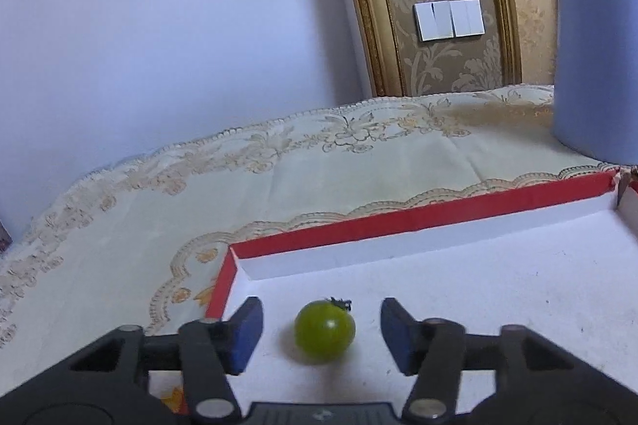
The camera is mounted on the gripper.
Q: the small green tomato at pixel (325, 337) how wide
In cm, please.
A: About 3.3 cm across.
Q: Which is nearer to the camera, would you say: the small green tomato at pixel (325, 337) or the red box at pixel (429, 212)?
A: The nearer one is the small green tomato.
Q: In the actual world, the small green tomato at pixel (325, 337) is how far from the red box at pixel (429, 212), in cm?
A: It comes to 11.3 cm.
